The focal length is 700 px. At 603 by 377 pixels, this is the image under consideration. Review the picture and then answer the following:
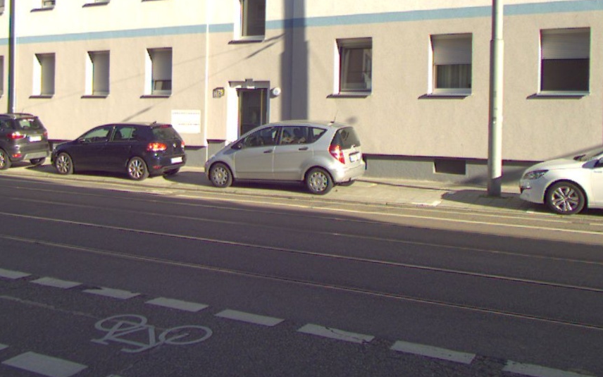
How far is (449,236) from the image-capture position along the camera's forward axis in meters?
9.88

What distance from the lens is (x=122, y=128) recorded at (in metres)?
18.3

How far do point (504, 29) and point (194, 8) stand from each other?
890cm

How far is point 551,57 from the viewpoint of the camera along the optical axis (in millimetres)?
21764

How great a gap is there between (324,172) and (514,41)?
5.71 metres

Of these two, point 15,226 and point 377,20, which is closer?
point 15,226

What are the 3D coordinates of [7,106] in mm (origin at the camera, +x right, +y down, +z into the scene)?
(-10893, -2880, 24538)

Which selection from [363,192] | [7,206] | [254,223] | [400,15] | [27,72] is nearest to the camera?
[254,223]

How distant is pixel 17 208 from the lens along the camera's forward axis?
10917mm

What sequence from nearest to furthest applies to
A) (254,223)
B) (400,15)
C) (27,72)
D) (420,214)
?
(254,223), (420,214), (400,15), (27,72)

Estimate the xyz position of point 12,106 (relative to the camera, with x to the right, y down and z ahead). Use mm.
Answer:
(-10632, -2859, 24371)

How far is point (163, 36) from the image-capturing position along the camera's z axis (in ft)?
70.6

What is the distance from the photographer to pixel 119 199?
1268 centimetres

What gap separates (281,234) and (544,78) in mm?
10700

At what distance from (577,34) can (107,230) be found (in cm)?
1281

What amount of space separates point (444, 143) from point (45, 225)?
38.1 ft

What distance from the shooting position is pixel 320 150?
16.0 meters

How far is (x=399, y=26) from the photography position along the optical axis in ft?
61.1

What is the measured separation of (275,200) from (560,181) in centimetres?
529

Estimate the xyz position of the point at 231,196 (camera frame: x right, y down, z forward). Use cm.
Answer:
(-144, 16, 1422)

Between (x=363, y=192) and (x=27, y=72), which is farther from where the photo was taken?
(x=27, y=72)

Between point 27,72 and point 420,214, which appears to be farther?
point 27,72

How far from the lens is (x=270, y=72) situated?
20246 mm
